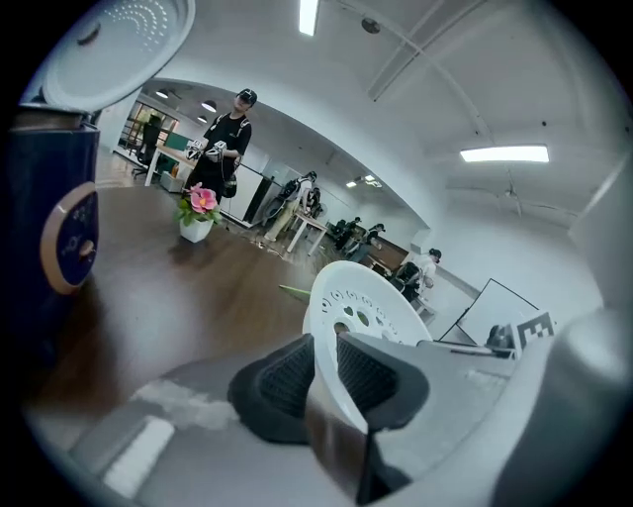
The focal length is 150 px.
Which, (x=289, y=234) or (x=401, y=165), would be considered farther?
(x=289, y=234)

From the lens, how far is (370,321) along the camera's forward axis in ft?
0.599

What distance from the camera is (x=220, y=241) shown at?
0.414 m

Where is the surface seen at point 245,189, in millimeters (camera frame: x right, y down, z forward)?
(-1301, -1190, 2266)

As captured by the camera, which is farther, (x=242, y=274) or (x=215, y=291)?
(x=242, y=274)

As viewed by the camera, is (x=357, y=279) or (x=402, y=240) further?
(x=402, y=240)

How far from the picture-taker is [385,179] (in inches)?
98.76

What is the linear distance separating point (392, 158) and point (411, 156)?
0.477 metres

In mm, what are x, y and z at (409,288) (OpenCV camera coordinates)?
(1356, 456, 2088)

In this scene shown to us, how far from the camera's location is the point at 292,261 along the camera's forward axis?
2532 mm

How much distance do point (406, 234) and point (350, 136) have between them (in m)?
2.843

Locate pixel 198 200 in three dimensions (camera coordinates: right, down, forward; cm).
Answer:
(-28.3, -13.5, 27.3)

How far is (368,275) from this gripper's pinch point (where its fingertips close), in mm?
97

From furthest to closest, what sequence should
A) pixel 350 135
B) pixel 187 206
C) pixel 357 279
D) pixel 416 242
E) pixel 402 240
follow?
pixel 402 240, pixel 416 242, pixel 350 135, pixel 187 206, pixel 357 279

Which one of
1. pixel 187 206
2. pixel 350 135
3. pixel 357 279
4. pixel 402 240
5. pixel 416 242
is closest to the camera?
pixel 357 279

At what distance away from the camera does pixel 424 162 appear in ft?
7.932

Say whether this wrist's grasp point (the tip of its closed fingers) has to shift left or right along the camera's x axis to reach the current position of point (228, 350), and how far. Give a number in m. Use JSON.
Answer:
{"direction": "left", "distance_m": 0.150}

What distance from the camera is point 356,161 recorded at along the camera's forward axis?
2421mm

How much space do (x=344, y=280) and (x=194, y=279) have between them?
0.294 metres

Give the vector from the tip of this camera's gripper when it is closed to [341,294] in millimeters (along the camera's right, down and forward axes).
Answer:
(15, -11, 62)

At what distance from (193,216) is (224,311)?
23.1 cm

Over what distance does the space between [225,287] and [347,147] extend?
9.490ft

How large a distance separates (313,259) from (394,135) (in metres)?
3.027

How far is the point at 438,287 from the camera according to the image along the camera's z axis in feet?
8.014

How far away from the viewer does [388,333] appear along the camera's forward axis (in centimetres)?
18.1

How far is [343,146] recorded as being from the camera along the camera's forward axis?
2.230 m

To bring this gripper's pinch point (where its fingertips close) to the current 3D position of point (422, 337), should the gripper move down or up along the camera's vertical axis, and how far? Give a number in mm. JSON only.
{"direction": "down", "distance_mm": 70}
